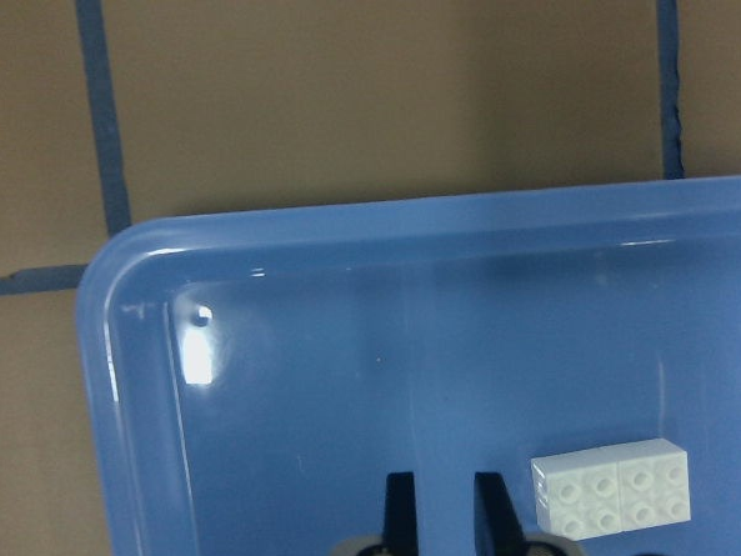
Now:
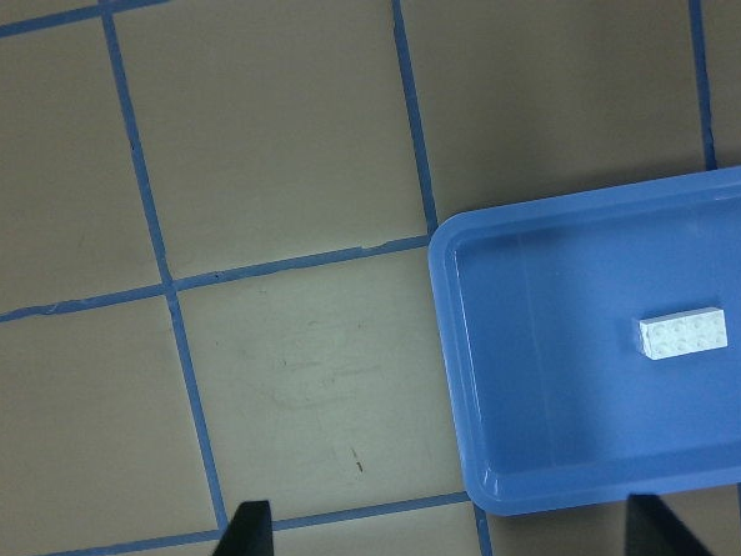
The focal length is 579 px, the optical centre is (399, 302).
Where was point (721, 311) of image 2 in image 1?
[683, 454]
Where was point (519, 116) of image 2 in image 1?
[312, 38]
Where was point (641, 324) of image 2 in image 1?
[535, 466]
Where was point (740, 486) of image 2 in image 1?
out of view
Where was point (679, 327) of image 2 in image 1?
[605, 483]
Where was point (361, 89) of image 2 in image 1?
out of view
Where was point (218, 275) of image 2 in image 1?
out of view
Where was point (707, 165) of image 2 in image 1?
[667, 173]
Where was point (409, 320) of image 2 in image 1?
[63, 438]
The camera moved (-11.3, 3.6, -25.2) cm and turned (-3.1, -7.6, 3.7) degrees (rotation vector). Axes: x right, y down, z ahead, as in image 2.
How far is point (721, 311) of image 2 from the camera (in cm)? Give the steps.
Match in image 1: (683, 454)
Lens distortion: small
Corrected for the turn = (683, 454) rotated by (3.1, 7.6, -3.7) degrees = (790, 409)
Shift in y = 409 - 311 = 98 px
Pixels from centre = 409 - 302 = 107 px
Depth = (focal length * move down - pixels from centre * move ahead) / shift = (579 * 3.6 - 107 * (-25.2)) / 98 = (2084.4 - (-2696.4)) / 98 = 4780.8 / 98 = 48.8 cm
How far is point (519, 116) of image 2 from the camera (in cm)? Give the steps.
Match in image 1: (312, 38)
Lens distortion: small
Corrected for the turn = (312, 38) rotated by (3.1, 7.6, -3.7) degrees = (370, 7)
Shift in x = 370 - 519 = -149 px
Pixels from centre = 370 - 399 = -29 px
Depth = (focal length * move right - pixels from centre * move ahead) / shift = (579 * (-11.3) - (-29) * (-25.2)) / (-149) = (-6542.7 - 730.8) / (-149) = -7273.5 / (-149) = 48.8 cm
